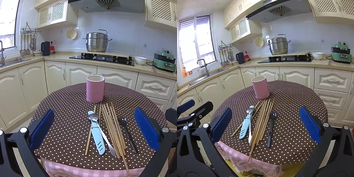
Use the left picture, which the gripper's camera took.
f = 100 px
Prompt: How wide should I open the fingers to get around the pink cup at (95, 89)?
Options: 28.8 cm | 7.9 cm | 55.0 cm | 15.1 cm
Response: 7.9 cm

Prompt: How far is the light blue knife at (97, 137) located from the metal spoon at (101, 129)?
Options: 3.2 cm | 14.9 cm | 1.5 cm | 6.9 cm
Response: 3.2 cm

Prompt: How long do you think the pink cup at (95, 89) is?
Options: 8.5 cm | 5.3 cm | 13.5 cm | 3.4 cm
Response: 13.5 cm

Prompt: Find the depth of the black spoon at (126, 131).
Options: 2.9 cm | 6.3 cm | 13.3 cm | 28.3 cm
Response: 28.3 cm

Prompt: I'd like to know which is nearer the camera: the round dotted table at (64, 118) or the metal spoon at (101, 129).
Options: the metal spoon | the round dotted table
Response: the metal spoon

